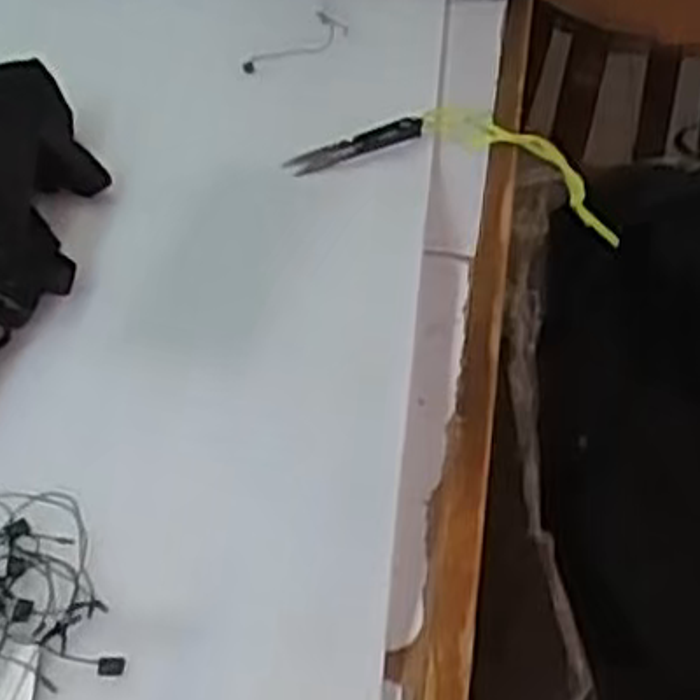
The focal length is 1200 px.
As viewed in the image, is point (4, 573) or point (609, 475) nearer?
point (4, 573)

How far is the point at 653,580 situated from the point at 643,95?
25.21 inches

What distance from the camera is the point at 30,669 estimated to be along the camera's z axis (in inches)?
19.01

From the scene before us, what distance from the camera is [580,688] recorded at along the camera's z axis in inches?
27.13

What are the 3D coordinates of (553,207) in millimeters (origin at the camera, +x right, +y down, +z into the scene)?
(176, -123, 1031)

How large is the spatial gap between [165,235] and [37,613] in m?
0.260

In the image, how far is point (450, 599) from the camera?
53.0 cm

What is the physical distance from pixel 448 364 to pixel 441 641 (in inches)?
6.62

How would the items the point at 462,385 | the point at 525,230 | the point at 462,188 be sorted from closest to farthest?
the point at 462,385
the point at 462,188
the point at 525,230

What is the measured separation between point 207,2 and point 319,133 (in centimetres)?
12.0

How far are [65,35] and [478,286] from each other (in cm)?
32.3

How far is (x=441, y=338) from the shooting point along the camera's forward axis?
2.130 ft

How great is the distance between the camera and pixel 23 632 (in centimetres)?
49.3

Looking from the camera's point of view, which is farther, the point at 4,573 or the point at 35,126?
the point at 35,126

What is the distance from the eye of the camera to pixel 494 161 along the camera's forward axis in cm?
77.3

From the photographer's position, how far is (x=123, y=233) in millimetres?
680

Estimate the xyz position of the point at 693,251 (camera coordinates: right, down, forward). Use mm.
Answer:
(279, -81, 977)

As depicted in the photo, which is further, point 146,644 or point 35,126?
point 35,126

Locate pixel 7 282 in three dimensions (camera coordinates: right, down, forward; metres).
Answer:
(-0.179, -0.035, 0.622)

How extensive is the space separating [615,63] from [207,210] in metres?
0.724

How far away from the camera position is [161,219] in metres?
0.700

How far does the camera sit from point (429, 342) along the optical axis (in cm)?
64.6

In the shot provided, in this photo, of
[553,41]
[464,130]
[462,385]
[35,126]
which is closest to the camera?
[462,385]
